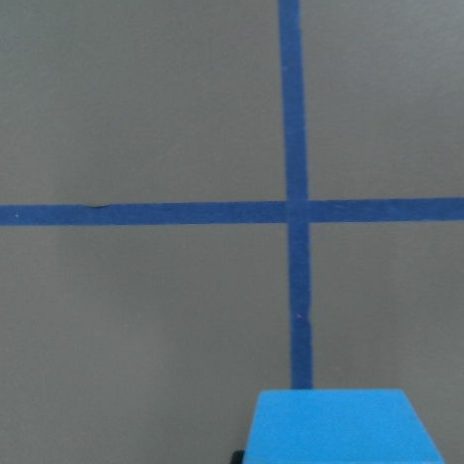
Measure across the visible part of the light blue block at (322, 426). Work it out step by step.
True size ≈ 4.8 cm
Edge pixels: (252, 426), (422, 426)
Apparent size = 422 − 252 = 170 px
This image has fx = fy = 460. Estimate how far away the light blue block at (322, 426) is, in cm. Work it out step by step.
Distance from the camera = focal length × true size / apparent size = 460 × 4.8 / 170 = 13.0 cm
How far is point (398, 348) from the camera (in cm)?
20.3
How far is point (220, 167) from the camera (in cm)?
21.2
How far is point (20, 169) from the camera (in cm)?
22.4
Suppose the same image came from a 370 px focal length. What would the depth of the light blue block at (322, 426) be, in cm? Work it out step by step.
Distance from the camera = focal length × true size / apparent size = 370 × 4.8 / 170 = 10.4 cm
